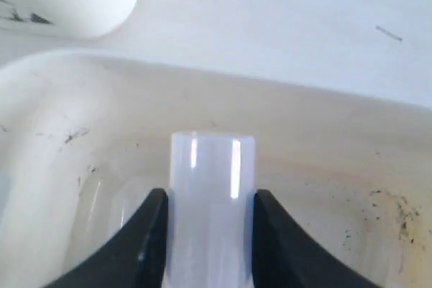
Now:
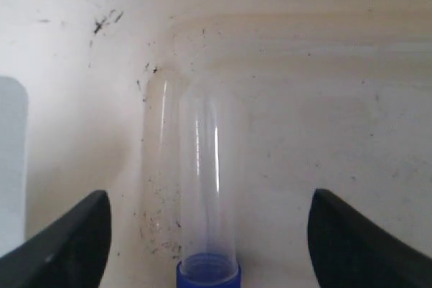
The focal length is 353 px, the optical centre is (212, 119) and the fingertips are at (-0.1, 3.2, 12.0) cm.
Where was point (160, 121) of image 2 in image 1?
[89, 213]
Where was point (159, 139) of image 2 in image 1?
[85, 229]
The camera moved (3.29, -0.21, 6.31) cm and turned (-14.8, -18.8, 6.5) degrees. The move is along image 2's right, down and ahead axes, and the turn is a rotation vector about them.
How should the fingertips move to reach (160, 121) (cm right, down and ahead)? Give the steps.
Same point in image 1: (89, 213)
Lens distortion: small
Without the rotation = (89, 213) rotated by (14.8, 18.8, -6.5) degrees = (217, 123)
Parallax in x = 217 - 160 = 57 px
Pixels from centre = 217 - 212 = 5 px
Depth = (focal length * move right - pixels from centre * move ahead) / parallax = (353 * 3.29 - 5 * 6.31) / 57 = (1161.37 - 31.55) / 57 = 1129.82 / 57 = 19.8 cm
Right of the camera = (x - centre x) * depth / focal length = (160 - 212) * 19.8 / 353 = -2.9 cm
Down from the camera = (y - centre y) * depth / focal length = (121 - 119) * 19.8 / 353 = 0.1 cm
Offset = (right, down, depth) - fingertips = (-2.9, 0.1, 19.8) - (-0.1, 3.2, 12.0) = (-2.8, -3.1, 7.8) cm
Between the fingers? no
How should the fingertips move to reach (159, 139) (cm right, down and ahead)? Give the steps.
Same point in image 1: (85, 229)
Lens distortion: small
Without the rotation = (85, 229) rotated by (14.8, 18.8, -6.5) degrees = (216, 137)
Parallax in x = 216 - 159 = 57 px
Pixels from centre = 216 - 212 = 4 px
Depth = (focal length * move right - pixels from centre * move ahead) / parallax = (353 * 3.29 - 4 * 6.31) / 57 = (1161.37 - 25.24) / 57 = 1136.13 / 57 = 19.9 cm
Right of the camera = (x - centre x) * depth / focal length = (159 - 212) * 19.9 / 353 = -3.0 cm
Down from the camera = (y - centre y) * depth / focal length = (139 - 119) * 19.9 / 353 = 1.1 cm
Offset = (right, down, depth) - fingertips = (-3.0, 1.1, 19.9) - (-0.1, 3.2, 12.0) = (-2.9, -2.1, 7.9) cm
Between the fingers? no
